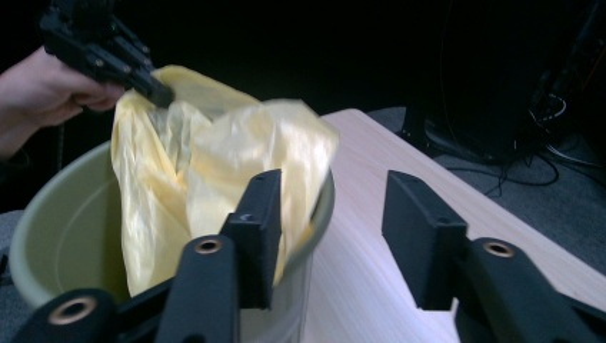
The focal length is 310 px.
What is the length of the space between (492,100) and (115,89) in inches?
63.88

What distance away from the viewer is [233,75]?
1244 mm

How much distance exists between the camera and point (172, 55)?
110.8cm

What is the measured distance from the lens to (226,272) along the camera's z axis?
2.37 inches

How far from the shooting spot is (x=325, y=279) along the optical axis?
38.5cm

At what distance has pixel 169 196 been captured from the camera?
22.2cm

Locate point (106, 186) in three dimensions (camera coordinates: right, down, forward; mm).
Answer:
(-178, 14, 280)

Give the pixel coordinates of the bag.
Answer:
[215,156]

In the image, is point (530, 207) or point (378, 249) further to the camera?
point (530, 207)

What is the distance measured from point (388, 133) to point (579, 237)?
3.978 ft

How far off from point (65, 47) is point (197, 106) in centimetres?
13.0

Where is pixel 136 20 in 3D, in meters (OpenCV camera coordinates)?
(-0.544, -0.494, 1.009)

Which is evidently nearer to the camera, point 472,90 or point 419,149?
point 472,90

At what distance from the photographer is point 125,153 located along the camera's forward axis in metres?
0.246

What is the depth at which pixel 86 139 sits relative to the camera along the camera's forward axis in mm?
1144

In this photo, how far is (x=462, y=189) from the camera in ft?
1.665

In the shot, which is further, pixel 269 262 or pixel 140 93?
pixel 140 93

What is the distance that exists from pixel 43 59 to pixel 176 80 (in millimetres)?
132
